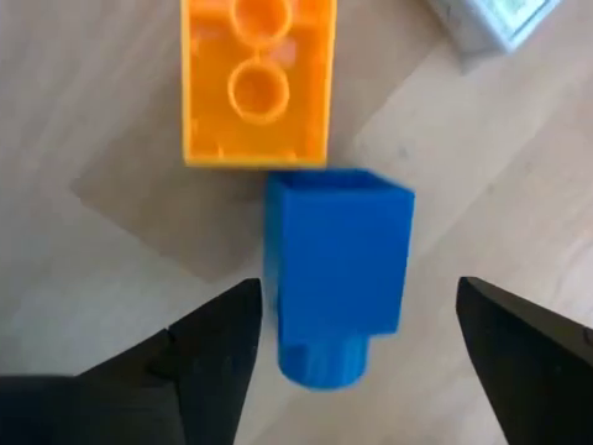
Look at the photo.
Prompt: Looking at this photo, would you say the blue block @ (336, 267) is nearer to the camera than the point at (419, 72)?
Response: yep

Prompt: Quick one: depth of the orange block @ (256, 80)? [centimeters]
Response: The camera is 8.5 cm from the orange block @ (256, 80).

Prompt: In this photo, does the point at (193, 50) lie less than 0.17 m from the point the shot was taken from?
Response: yep

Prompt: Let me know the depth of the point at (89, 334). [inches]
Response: I'd say 4.6 in.

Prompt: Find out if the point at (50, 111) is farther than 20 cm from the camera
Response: nope

